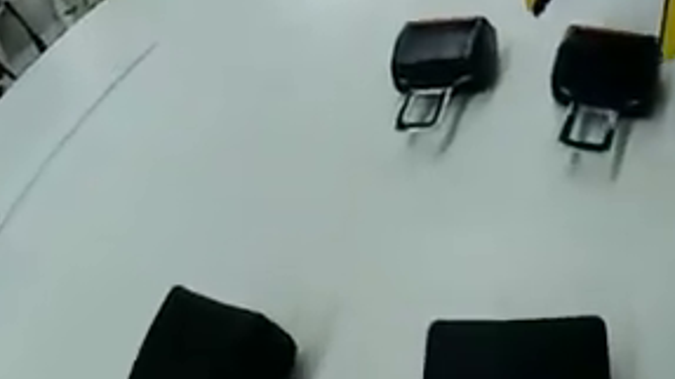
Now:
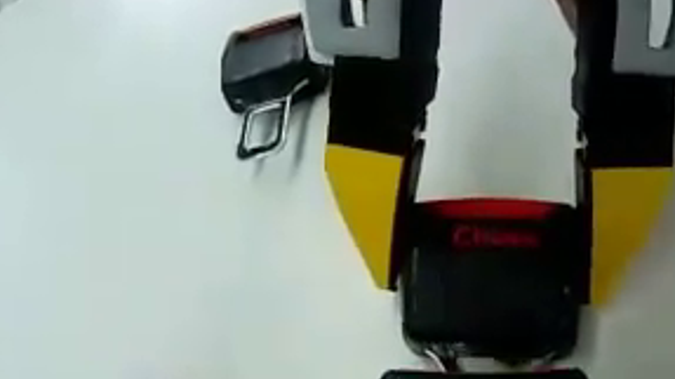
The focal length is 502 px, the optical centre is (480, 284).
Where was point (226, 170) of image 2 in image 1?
[380, 139]
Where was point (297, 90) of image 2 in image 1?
[459, 83]
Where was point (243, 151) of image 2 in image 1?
[400, 123]
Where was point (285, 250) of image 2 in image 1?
[420, 213]
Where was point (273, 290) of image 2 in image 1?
[402, 243]
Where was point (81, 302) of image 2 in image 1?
[218, 217]
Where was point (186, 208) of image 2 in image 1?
[337, 160]
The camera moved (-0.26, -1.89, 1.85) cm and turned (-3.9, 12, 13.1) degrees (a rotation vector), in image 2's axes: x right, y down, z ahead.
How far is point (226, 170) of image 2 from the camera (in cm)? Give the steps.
Match in image 1: (380, 139)
Lens distortion: too large to triangulate
Estimated depth ≈ 18.9 cm
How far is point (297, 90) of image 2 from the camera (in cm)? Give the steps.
Match in image 1: (459, 83)
Lens distortion: too large to triangulate
Estimated depth ≈ 20.0 cm
